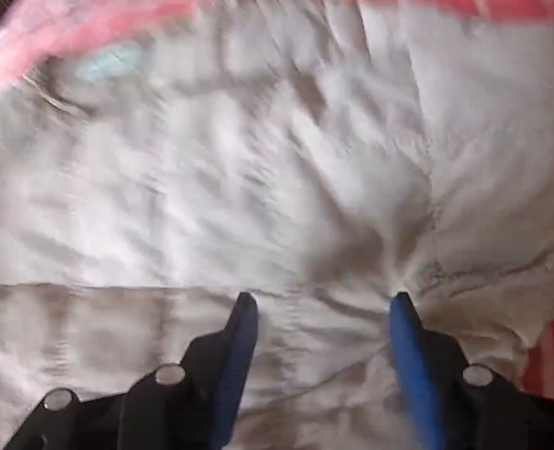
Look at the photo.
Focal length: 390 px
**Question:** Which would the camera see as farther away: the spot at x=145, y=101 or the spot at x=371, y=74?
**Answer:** spot at x=145, y=101

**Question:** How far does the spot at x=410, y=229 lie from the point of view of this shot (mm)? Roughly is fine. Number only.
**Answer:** 132

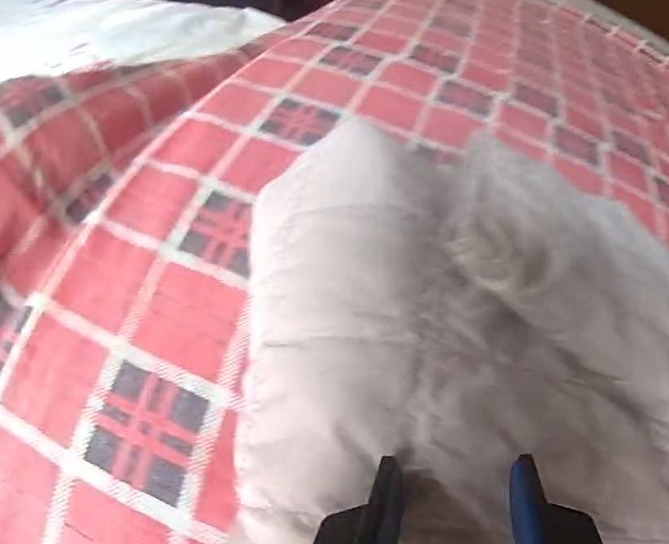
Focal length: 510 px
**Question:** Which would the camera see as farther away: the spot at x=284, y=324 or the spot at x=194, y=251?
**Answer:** spot at x=194, y=251

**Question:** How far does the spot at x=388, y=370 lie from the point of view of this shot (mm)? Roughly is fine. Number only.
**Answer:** 141

